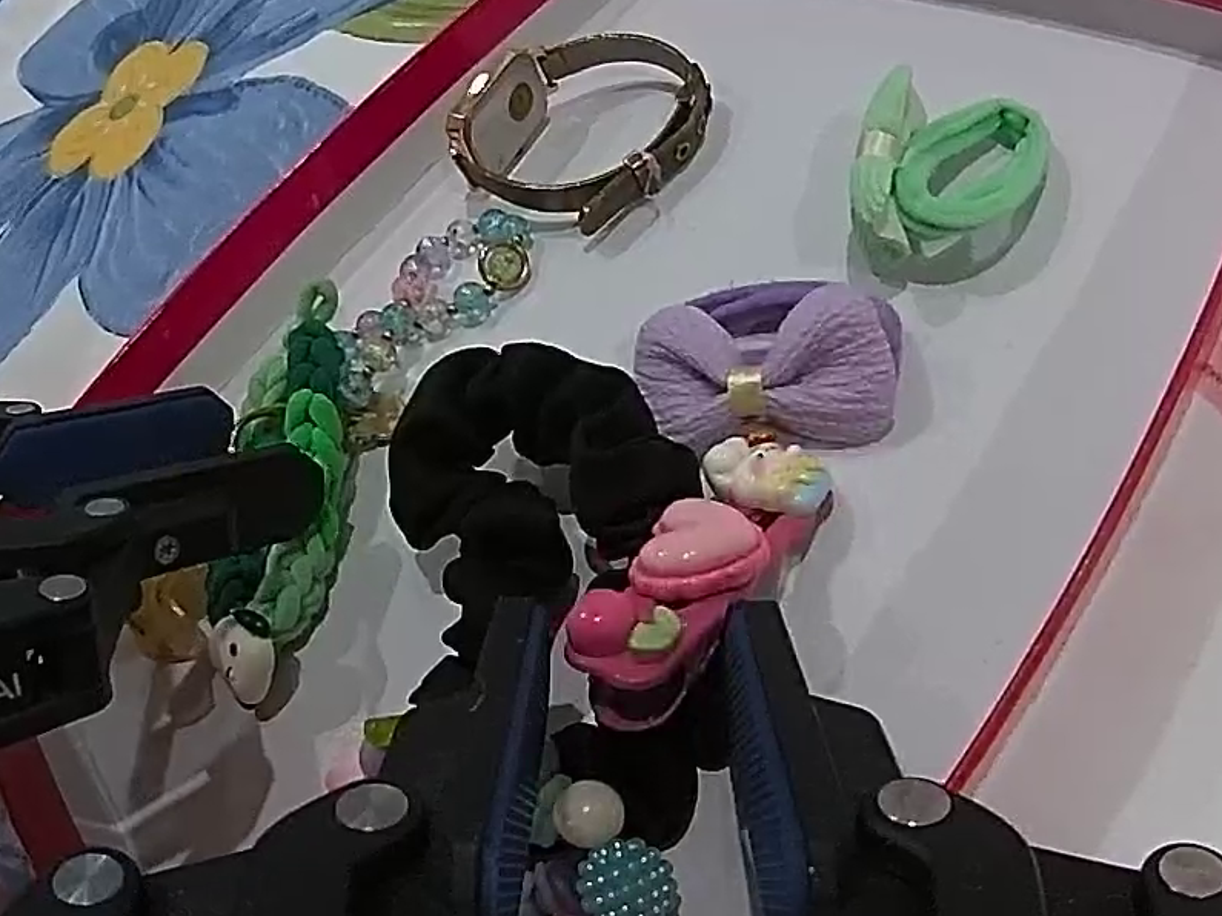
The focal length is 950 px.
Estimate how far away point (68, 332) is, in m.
0.261
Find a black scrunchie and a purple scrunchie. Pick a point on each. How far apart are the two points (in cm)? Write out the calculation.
Black scrunchie: pixel (569, 412), depth: about 16.0 cm
Purple scrunchie: pixel (816, 343), depth: about 15.7 cm
Difference in the image plane: about 4.3 cm
Depth difference = 16.0 - 15.7 = 0.3 cm
Distance = sqrt(difference in the image plane^2 + depth difference^2) = sqrt(4.3^2 + 0.3^2) = 4.3 cm
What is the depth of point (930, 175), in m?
0.177
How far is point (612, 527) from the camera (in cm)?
15.0
